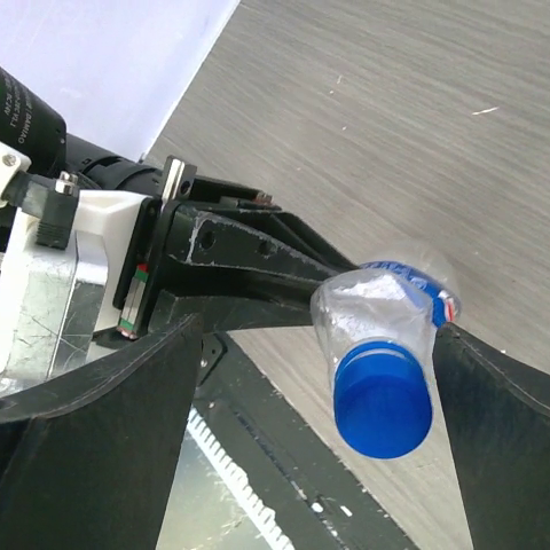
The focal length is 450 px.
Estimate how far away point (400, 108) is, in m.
0.497
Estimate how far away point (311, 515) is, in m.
0.465
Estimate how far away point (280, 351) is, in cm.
52.0
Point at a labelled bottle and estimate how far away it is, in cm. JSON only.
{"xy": [379, 314], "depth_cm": 17.7}
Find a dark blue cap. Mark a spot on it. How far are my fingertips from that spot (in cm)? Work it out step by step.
Where the fingertips would meet: pixel (315, 328), depth ≈ 14.9 cm
Dark blue cap: pixel (382, 400), depth ≈ 12.7 cm
Ahead = object depth − fingertip depth = 12.7 − 14.9 = -2.2 cm
Right of the fingertips ≈ 1.9 cm
Down from the fingertips ≈ 1.8 cm
Distance = √(ahead² + right² + down²) = √((-2.2)² + 1.9² + 1.8²) = 3.4 cm
